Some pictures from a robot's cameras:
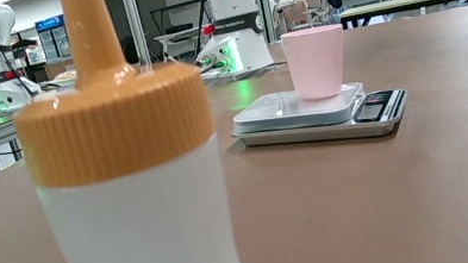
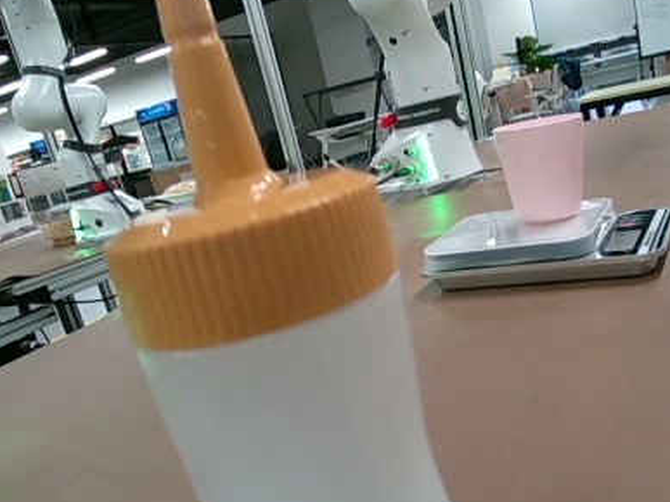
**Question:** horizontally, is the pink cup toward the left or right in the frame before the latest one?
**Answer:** Right.

